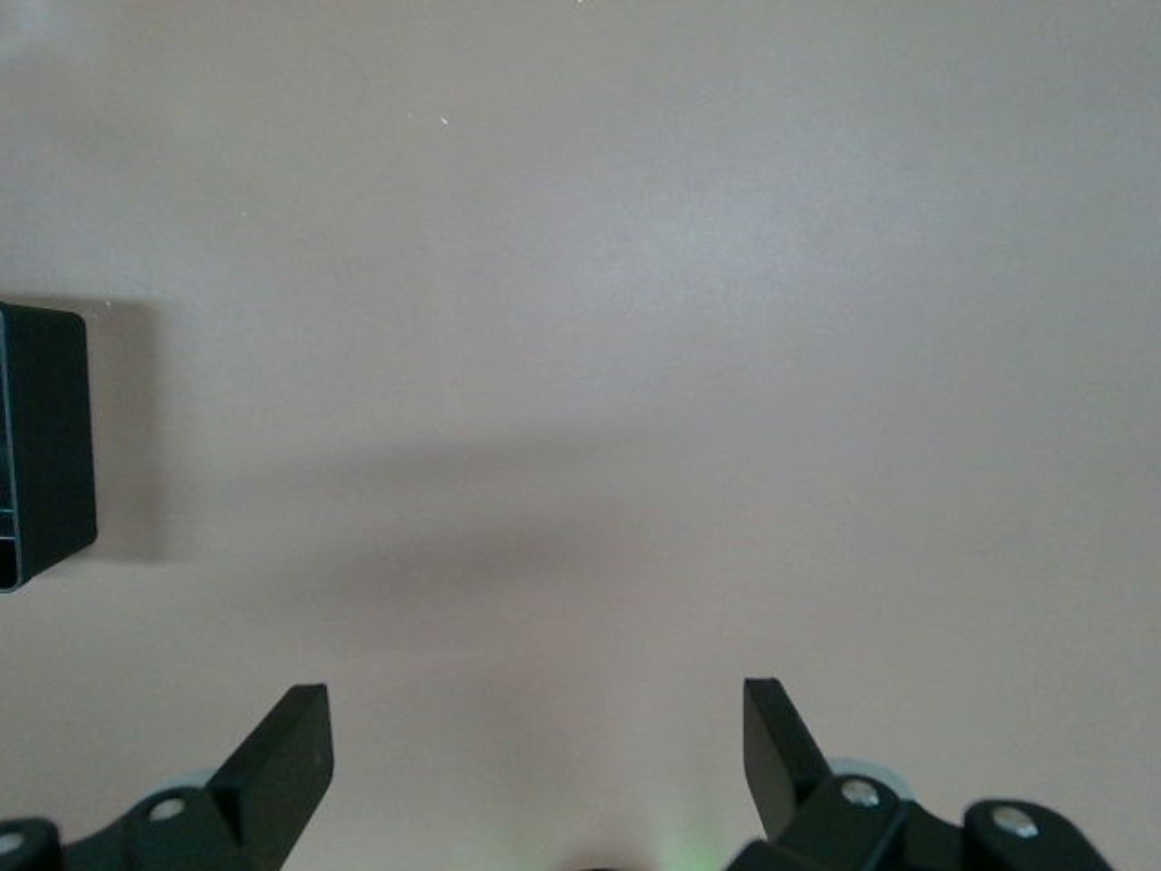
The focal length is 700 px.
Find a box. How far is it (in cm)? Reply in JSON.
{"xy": [42, 447], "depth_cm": 58.4}
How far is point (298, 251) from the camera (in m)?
0.628
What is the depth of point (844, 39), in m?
0.581
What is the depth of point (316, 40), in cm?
59.9
